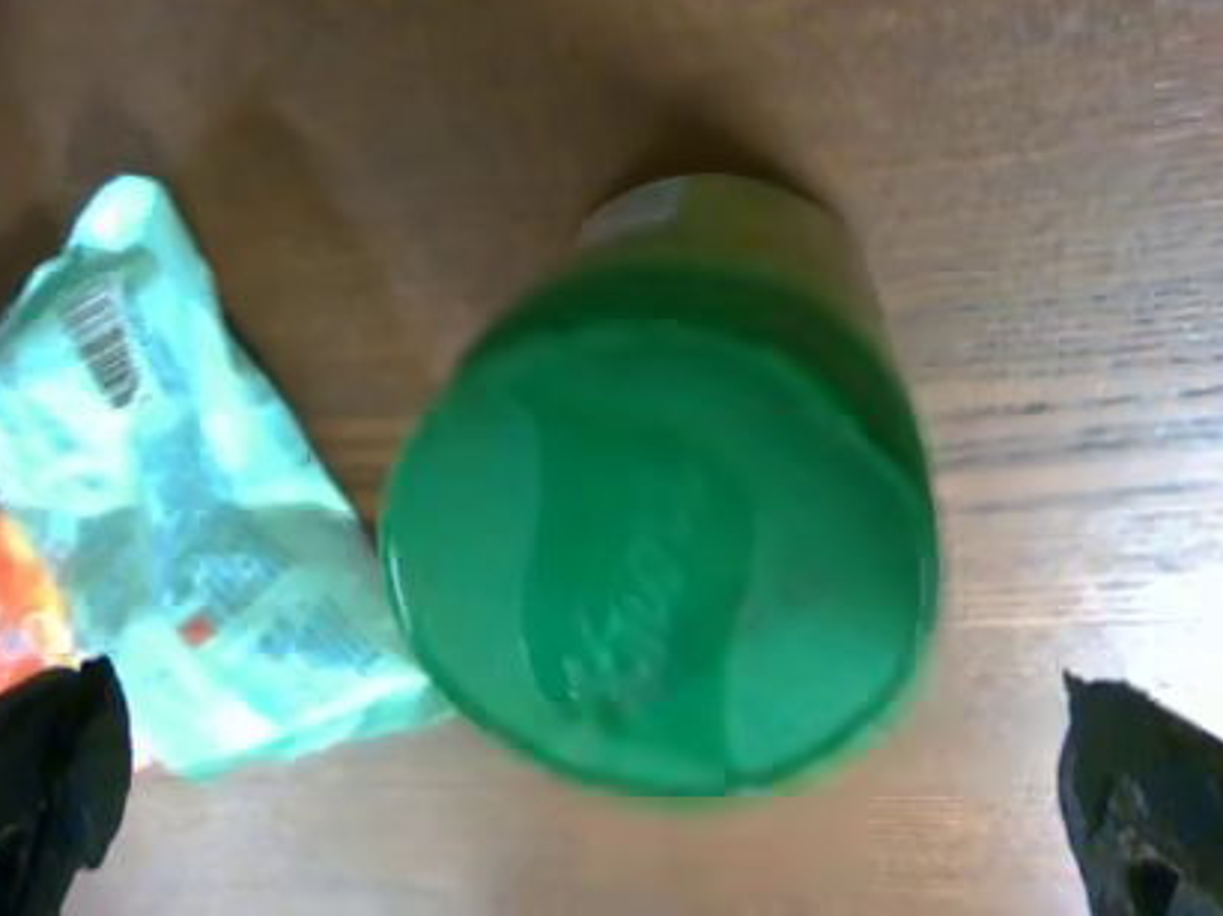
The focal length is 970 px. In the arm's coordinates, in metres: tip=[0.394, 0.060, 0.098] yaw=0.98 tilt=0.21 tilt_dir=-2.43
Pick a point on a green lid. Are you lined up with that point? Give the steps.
Green lid: pixel (657, 574)
Going straight down, the gripper lands at: (599, 639)
Offset right in the picture ≈ 0.006 m
Offset up in the picture ≈ 0.009 m
Picture right, in the arm's axes = (cos(yaw), sin(yaw)) = (cos(0.98), sin(0.98)) = (0.557, 0.830)
Picture up, in the arm's axes = (-sin(yaw), cos(yaw)) = (-0.830, 0.557)
Move = offset right × picture right + offset up × picture up = 0.006 × (0.557, 0.830) + 0.009 × (-0.830, 0.557) = (-0.004, 0.010) m
Target = tip + move = (0.394, 0.060) + (-0.004, 0.010) = (0.390, 0.070) m
Distance to move = √((-0.004)² + 0.010²) = 0.011 m
Lined up (within 0.02 m)? 0.011 < 0.02, so yes
